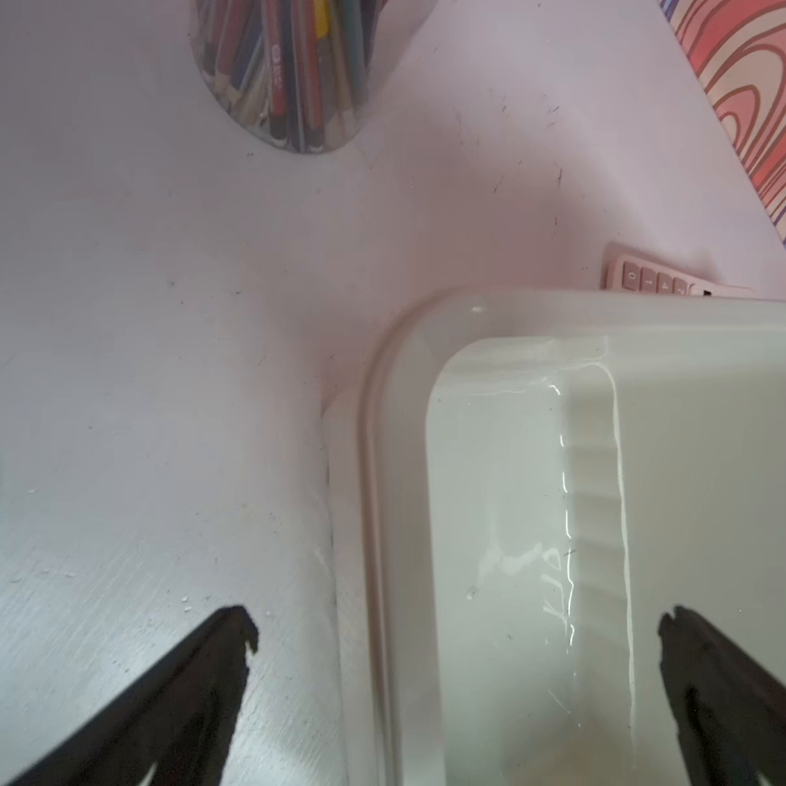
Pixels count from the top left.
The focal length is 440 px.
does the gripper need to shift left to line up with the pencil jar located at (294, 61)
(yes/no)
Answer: yes
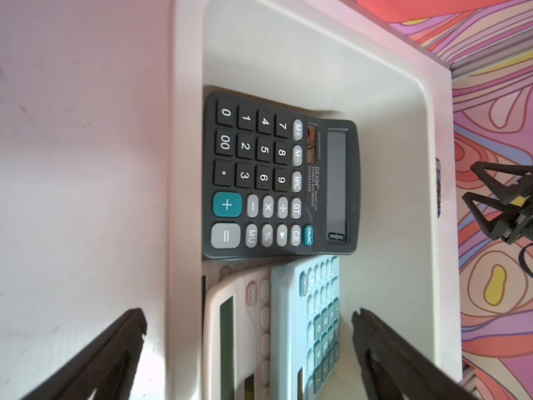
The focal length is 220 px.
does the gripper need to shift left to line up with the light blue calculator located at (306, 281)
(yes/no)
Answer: no
